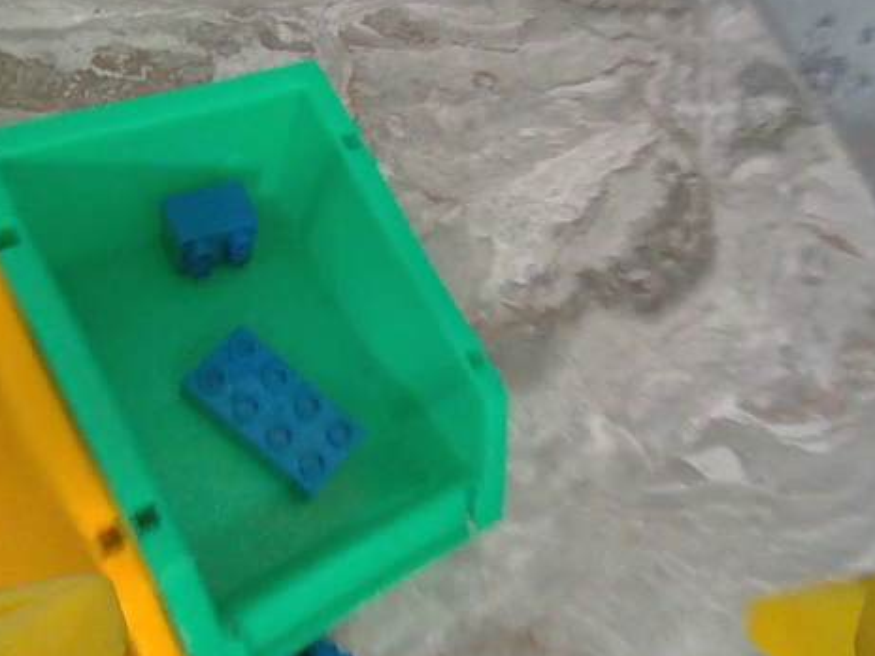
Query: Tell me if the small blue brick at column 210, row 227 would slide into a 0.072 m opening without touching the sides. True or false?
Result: True
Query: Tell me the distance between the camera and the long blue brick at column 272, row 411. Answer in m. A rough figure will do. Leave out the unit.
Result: 0.28
